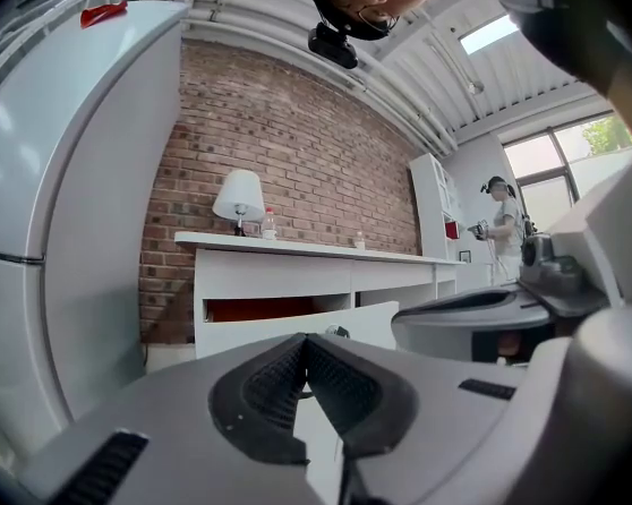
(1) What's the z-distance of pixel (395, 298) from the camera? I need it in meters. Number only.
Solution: 0.789
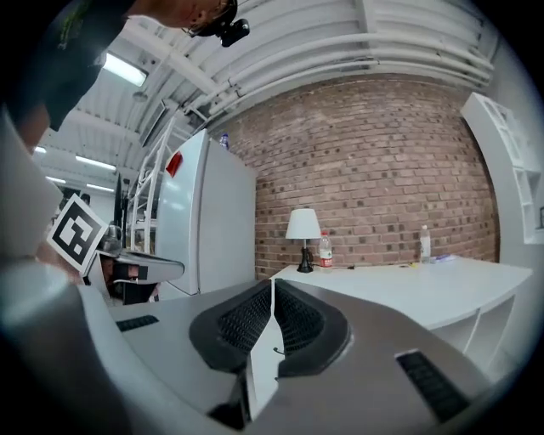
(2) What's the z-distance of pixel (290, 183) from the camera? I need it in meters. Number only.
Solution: 0.948
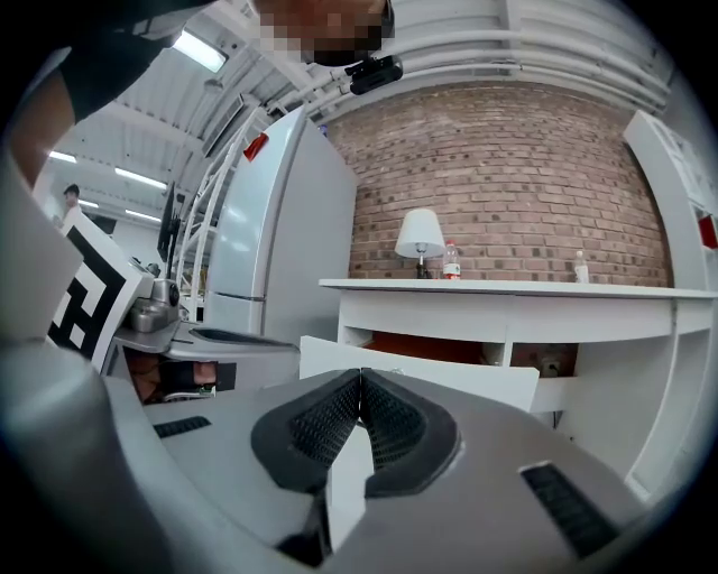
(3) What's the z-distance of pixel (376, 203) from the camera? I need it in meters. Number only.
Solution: 0.948
